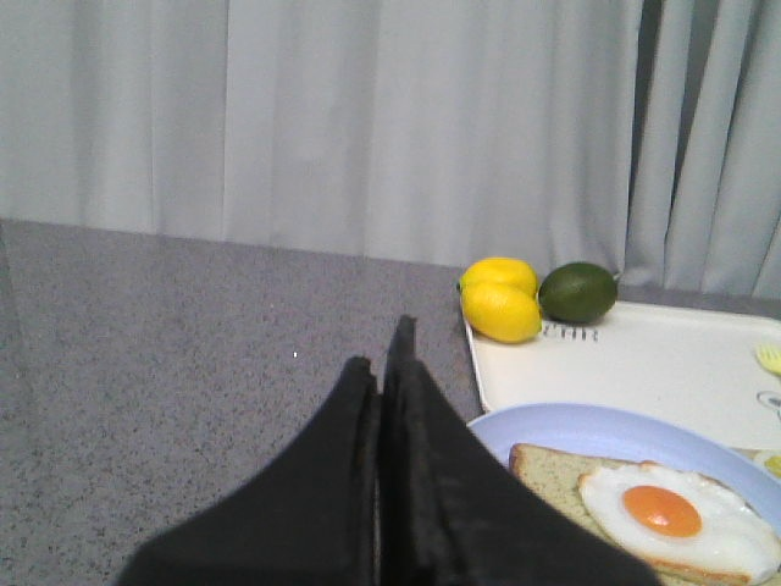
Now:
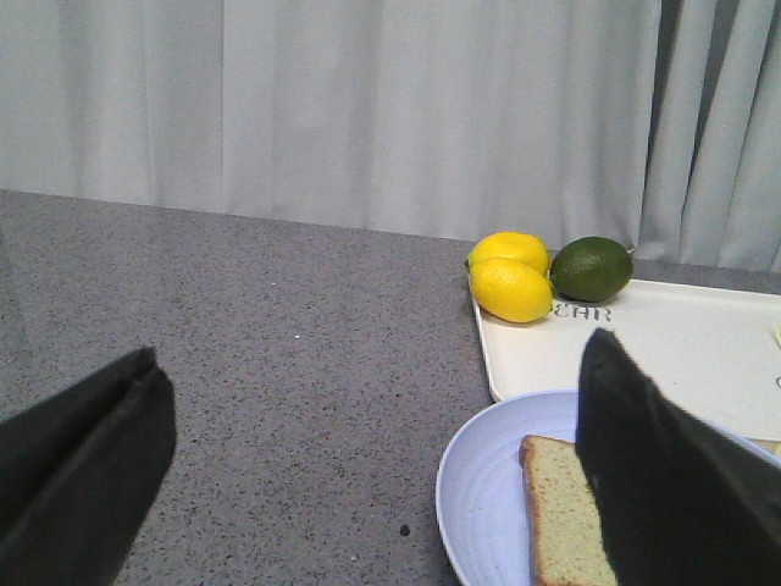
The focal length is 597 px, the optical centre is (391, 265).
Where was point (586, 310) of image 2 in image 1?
[573, 331]
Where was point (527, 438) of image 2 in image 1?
[517, 447]
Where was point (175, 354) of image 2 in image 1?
[177, 371]
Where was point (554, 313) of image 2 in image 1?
[543, 333]
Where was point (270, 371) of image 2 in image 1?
[269, 386]
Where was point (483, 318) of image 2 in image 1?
[475, 338]
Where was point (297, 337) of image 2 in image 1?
[295, 355]
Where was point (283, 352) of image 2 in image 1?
[282, 368]
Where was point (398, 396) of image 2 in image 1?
hidden
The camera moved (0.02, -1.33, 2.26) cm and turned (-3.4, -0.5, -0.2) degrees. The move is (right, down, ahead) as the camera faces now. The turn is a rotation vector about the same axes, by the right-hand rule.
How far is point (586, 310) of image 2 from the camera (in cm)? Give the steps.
Match in image 1: (573, 331)
Lens distortion: small
Without the rotation = (573, 331) rotated by (3.4, 0.5, 0.2) degrees = (578, 296)
Disparity in y = 296 - 310 = -14 px
Pixels from centre = 296 - 265 = 31 px
Depth = (focal length * move down - pixels from centre * move ahead) / disparity = (597 * (-1.33) - 31 * 2.26) / (-14) = (-794.01 - 70.06) / (-14) = -864.07 / (-14) = 61.7 cm
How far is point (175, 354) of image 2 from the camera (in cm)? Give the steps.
Match in image 1: (177, 371)
Lens distortion: small
Without the rotation = (177, 371) rotated by (3.4, 0.5, 0.2) degrees = (184, 334)
Disparity in y = 334 - 354 = -20 px
Pixels from centre = 334 - 265 = 69 px
Depth = (focal length * move down - pixels from centre * move ahead) / disparity = (597 * (-1.33) - 69 * 2.26) / (-20) = (-794.01 - 155.94) / (-20) = -949.95 / (-20) = 47.5 cm
